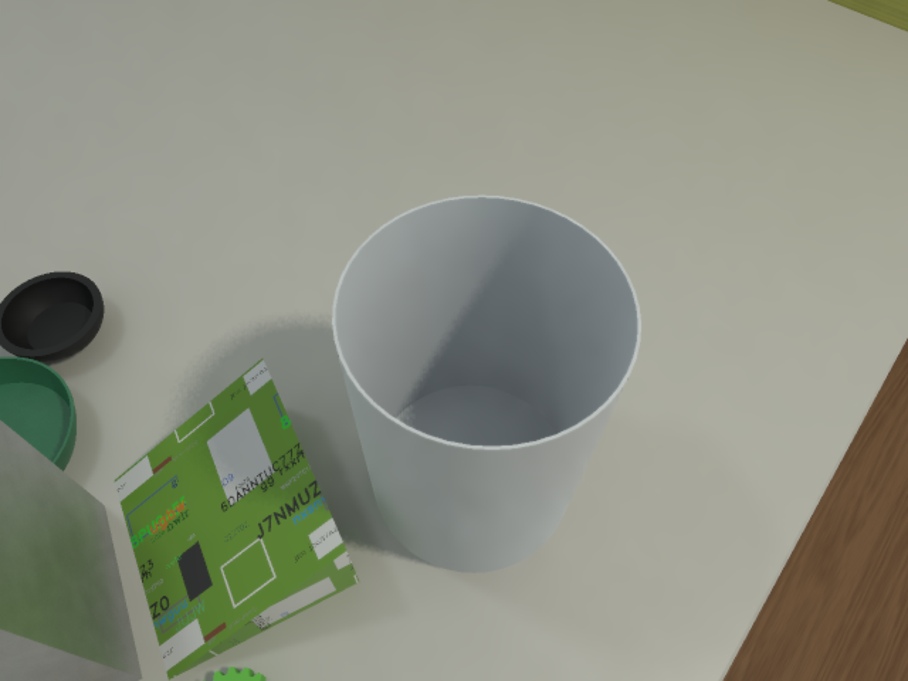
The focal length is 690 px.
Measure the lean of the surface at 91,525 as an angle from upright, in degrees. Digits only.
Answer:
0
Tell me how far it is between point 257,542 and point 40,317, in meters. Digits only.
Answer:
0.23
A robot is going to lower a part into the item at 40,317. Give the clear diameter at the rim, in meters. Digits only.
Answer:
0.05
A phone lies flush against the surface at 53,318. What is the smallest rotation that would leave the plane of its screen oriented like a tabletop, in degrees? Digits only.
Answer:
0
